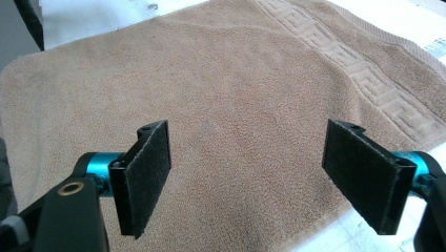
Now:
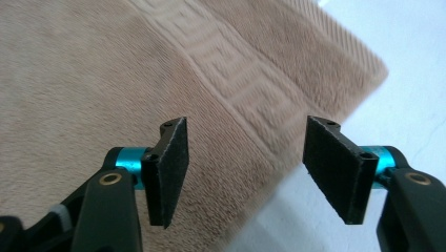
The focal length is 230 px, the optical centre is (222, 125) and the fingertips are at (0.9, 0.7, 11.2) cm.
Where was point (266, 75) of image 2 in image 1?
[403, 97]
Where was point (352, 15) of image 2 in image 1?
out of view
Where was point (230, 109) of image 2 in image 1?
[381, 113]
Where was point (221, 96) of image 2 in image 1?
[373, 104]
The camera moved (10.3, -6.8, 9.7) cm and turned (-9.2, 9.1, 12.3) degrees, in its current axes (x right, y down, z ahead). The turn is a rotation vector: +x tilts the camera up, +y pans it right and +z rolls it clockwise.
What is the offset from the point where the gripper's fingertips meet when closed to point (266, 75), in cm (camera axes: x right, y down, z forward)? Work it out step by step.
In image 1: (403, 97)
Lens distortion: small
Without the rotation = (403, 97) rotated by (9.2, -9.1, -12.3) degrees = (344, 31)
Disparity in x = 344 - 266 = 78 px
Pixels from centre = 344 - 222 = 122 px
Depth = (focal length * move right - pixels from centre * move ahead) / disparity = (230 * 10.3 - 122 * 9.7) / 78 = (2369 - 1183.4) / 78 = 1185.6 / 78 = 15.2 cm
Right of the camera = (x - centre x) * depth / focal length = (266 - 222) * 15.2 / 230 = 2.9 cm
Down from the camera = (y - centre y) * depth / focal length = (75 - 125) * 15.2 / 230 = -3.3 cm
Offset = (right, down, depth) - fingertips = (2.9, -3.3, 15.2) - (0.9, 0.7, 11.2) = (2.0, -4.0, 4.0) cm
If I closed now, would that point be between the fingertips? no
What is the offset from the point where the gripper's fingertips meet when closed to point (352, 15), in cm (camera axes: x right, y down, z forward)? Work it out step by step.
In image 1: out of view, so can't triangulate
Depth by eye ≈ 16.8 cm
Right of the camera ≈ 9.6 cm
Down from the camera ≈ -8.2 cm
Offset = (right, down, depth) - fingertips = (9.6, -8.2, 16.8) - (0.9, 0.7, 11.2) = (8.7, -8.9, 5.6) cm
If I closed now, would that point be between the fingertips? no
